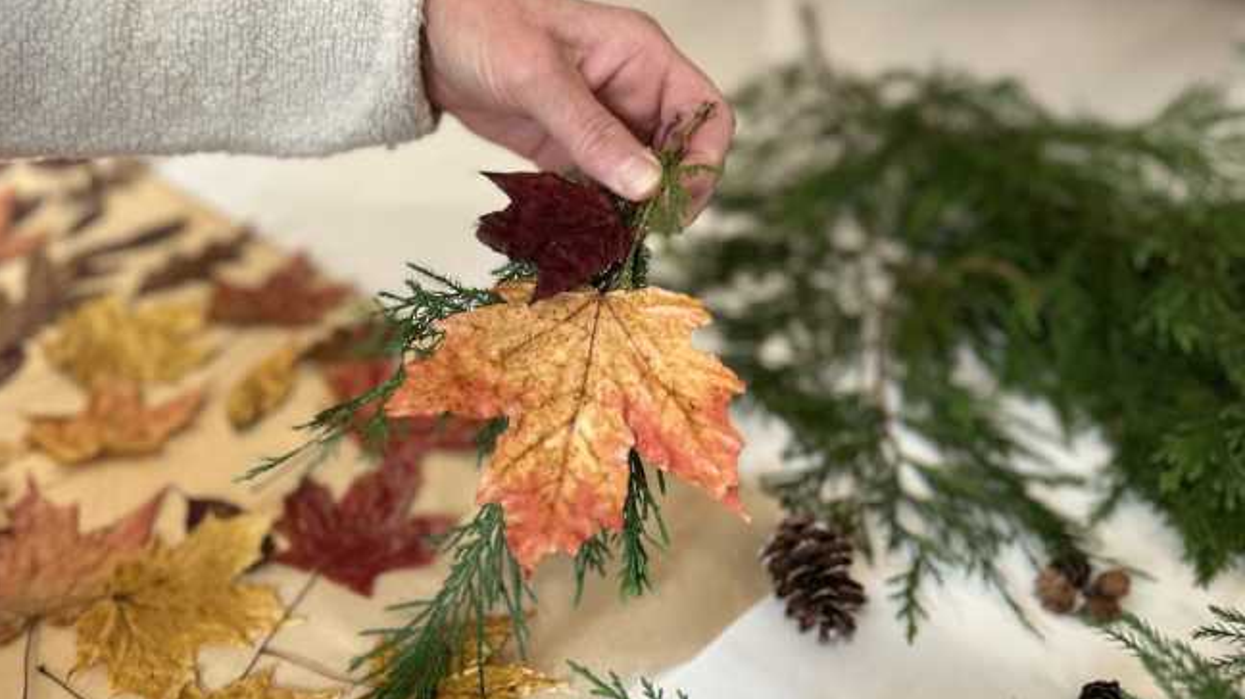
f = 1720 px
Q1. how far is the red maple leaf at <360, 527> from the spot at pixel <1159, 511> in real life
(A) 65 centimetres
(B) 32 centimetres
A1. B

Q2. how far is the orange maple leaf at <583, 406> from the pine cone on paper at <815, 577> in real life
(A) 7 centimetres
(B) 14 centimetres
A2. B

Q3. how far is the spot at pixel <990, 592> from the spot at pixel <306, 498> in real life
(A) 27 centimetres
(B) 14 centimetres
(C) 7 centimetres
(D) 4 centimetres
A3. A

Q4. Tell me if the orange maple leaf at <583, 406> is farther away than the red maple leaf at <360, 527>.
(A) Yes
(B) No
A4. B

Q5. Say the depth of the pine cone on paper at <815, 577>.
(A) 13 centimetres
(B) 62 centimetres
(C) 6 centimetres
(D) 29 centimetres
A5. B

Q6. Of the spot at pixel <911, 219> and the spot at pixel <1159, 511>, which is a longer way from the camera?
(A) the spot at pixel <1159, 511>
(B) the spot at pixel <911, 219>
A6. B

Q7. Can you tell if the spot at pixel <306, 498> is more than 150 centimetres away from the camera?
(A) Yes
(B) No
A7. B

